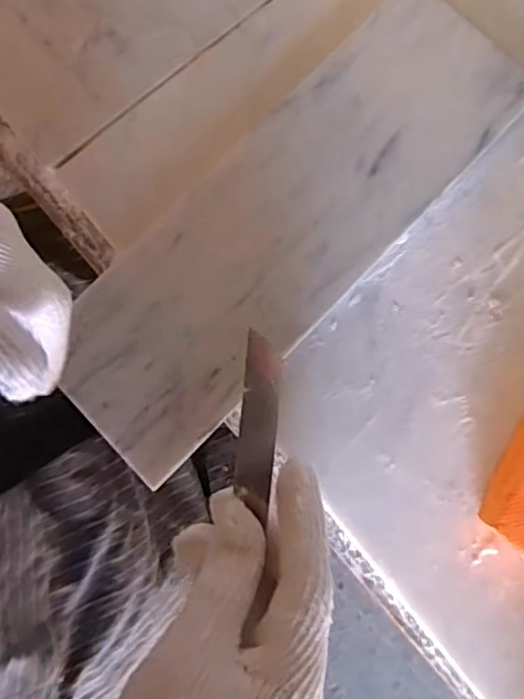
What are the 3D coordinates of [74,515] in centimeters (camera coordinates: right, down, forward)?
(-12.0, 10.0, 42.0)

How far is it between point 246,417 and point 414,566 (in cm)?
13.0

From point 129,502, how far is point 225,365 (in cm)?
16.3

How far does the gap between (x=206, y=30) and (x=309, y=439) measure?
0.244 meters

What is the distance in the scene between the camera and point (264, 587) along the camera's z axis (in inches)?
11.19

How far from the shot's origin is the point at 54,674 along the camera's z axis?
39.5 centimetres

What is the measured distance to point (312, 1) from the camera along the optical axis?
0.330 m

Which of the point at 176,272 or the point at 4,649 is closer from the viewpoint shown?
the point at 176,272

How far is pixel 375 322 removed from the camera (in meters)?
0.334

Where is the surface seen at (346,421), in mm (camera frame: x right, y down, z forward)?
(46, 35, 335)

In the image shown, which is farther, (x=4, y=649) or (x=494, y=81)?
(x=4, y=649)

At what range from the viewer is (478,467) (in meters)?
0.334

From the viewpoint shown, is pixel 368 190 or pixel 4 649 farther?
pixel 4 649

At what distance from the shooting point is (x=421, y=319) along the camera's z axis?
0.332 m

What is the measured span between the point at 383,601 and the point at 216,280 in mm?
195

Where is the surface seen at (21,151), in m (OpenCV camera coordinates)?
(-0.145, -0.122, 0.354)

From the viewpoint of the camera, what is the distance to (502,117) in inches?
12.55

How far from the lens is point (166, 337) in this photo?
0.326 m

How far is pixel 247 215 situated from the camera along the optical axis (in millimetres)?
324

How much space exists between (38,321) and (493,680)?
0.287m

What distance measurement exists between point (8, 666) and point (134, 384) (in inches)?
6.49
